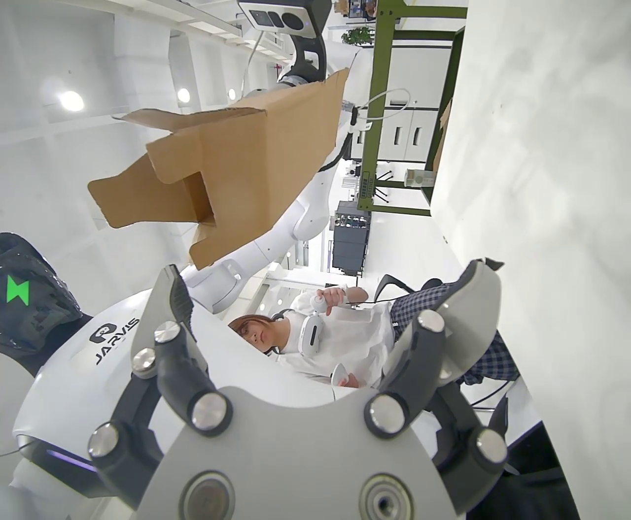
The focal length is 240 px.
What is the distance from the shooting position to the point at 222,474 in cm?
4.7

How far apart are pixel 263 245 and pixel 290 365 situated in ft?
2.007

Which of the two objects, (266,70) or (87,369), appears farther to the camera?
(266,70)

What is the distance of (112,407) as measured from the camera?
25.5 cm

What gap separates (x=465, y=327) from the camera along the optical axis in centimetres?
8.0

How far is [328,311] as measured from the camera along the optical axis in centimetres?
96.2

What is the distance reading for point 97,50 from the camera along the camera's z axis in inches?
113.14

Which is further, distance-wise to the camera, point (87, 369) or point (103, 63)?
point (103, 63)

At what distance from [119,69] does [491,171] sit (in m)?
4.733

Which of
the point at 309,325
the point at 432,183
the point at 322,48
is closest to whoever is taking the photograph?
the point at 322,48

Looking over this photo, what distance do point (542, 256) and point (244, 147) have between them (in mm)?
303

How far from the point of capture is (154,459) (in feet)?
0.201

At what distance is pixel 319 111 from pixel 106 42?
15.784 ft

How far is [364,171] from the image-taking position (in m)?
0.875

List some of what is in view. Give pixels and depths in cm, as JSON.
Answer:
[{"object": "carton", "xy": [246, 163], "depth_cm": 13.6}]

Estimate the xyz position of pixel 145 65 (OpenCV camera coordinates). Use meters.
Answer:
(-2.390, -2.718, 3.258)

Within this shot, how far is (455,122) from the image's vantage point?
0.464m

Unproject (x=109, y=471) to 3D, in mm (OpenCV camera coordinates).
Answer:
(-49, 55, 52)
